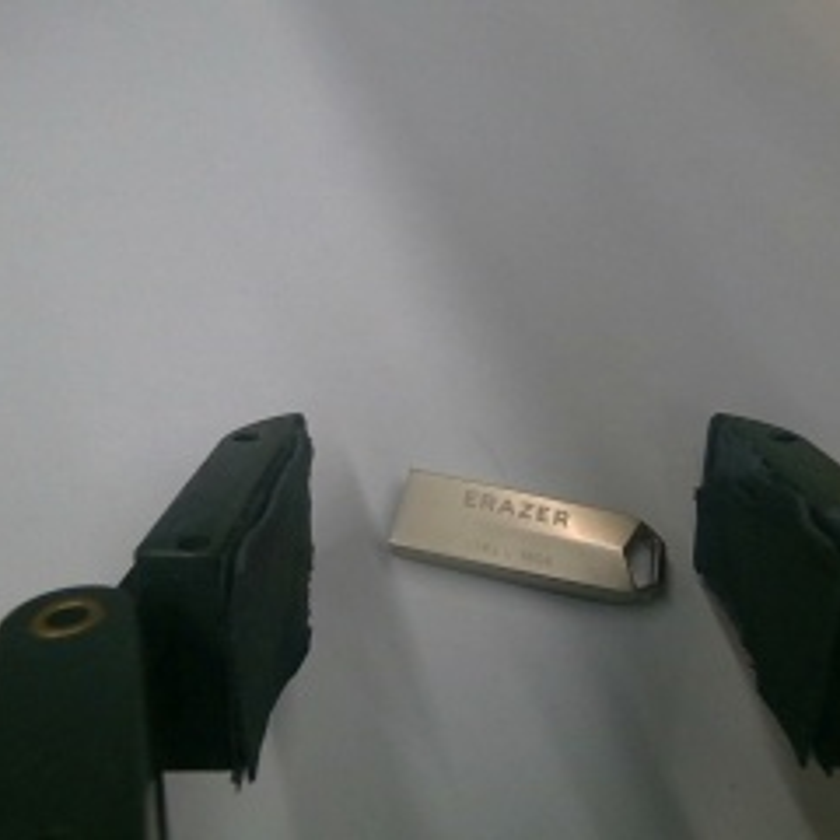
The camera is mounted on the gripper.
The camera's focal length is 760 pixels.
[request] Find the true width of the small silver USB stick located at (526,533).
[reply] Around 0.5 inches.
